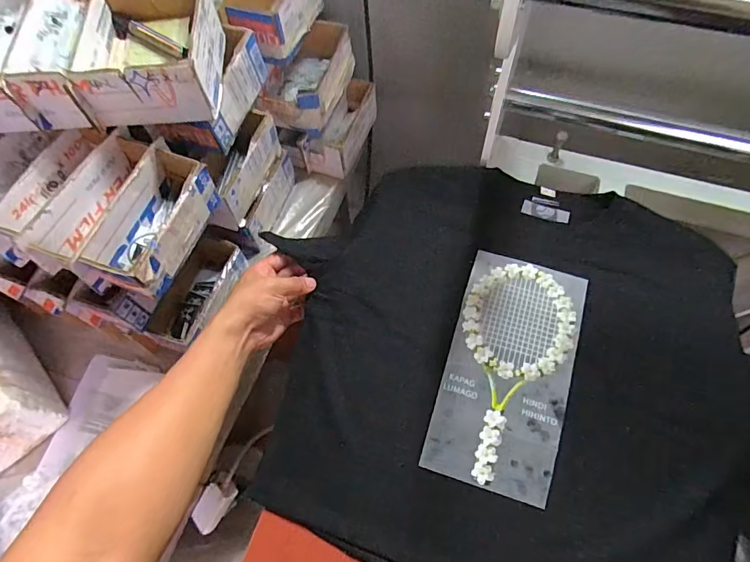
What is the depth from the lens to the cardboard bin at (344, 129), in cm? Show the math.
Opposite edges: (374, 85), (306, 170)
Actual span across the view: about 18.4 cm
Span in pixels = sqrt((374 - 306)^2 + (170 - 85)^2) = 109 px
Focal length: about 450 px
Distance = focal length * actual span / span in pixels = 450 * 18.4 / 109 = 76.0 cm
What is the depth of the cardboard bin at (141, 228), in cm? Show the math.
Opposite edges: (193, 160), (115, 283)
Actual span across the view: about 16.4 cm
Span in pixels = sqrt((193 - 115)^2 + (283 - 160)^2) = 146 px
Distance = focal length * actual span / span in pixels = 450 * 16.4 / 146 = 50.5 cm
